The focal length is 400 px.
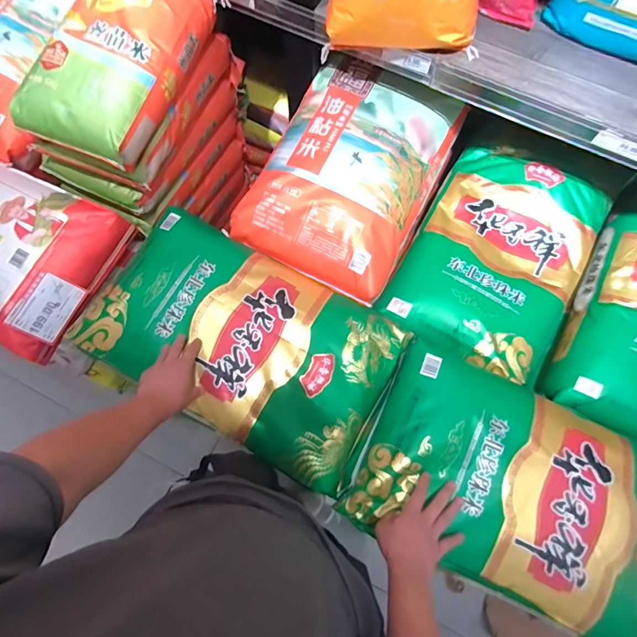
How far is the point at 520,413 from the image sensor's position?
0.743m

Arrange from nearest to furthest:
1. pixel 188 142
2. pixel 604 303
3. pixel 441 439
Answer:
pixel 441 439 → pixel 604 303 → pixel 188 142

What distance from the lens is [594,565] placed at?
0.655 metres

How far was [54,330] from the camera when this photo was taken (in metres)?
0.876

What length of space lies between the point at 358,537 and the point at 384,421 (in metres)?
0.609

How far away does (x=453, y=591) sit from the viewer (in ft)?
4.302

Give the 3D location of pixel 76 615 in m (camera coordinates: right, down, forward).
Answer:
(-0.146, 0.179, 0.240)

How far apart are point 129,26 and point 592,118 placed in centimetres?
90.5

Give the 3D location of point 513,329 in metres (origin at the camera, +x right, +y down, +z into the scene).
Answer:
(0.410, 0.024, 0.839)

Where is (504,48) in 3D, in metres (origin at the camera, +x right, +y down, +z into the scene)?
(0.353, -0.514, 0.756)

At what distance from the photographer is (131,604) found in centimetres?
26.5

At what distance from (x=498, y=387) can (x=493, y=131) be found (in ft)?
2.057

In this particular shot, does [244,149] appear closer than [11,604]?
No

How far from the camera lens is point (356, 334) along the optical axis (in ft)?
2.626

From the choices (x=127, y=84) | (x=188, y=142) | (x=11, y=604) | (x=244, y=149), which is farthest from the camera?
(x=244, y=149)

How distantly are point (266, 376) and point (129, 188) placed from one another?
0.558 m

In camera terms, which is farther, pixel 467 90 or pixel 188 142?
pixel 188 142

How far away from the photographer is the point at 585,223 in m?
0.900

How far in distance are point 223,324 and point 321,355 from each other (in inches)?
8.05

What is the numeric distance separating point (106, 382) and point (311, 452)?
67.2 cm

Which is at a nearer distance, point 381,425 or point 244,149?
point 381,425

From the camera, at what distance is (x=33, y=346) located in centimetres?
86.2

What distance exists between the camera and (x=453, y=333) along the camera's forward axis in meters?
0.843
